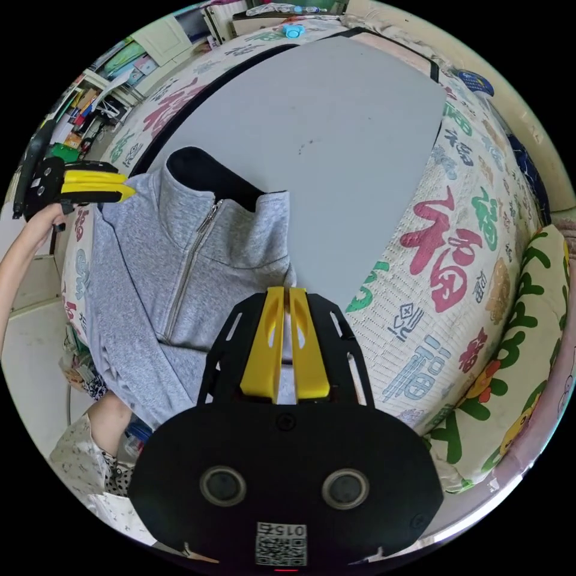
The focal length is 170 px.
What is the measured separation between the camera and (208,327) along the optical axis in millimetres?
299

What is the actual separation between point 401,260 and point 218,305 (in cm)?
35.2

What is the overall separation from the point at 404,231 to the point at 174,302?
0.47 m

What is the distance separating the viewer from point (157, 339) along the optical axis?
0.31 metres

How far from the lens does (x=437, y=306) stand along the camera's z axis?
0.959 feet

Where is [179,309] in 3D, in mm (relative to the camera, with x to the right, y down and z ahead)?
(-223, 32, 296)

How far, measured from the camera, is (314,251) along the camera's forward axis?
28.0cm

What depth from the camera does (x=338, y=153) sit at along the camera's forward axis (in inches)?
9.64

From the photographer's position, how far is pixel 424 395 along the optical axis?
0.34m

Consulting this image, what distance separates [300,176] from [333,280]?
0.20m

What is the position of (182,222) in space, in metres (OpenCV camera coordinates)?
(-0.194, -0.125, 0.250)

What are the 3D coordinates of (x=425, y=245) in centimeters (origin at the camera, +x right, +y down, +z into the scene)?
(27.2, -9.6, 27.0)

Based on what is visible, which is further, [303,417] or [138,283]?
[138,283]

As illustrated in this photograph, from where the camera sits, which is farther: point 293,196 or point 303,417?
point 293,196

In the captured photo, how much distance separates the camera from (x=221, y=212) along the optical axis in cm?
25.5

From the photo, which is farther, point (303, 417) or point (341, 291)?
point (341, 291)

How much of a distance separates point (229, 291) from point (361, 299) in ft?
0.78

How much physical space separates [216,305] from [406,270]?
36.3cm

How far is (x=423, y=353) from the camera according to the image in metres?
0.31

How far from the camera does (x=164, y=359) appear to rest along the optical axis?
1.021 feet

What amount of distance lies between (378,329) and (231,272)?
29.5cm
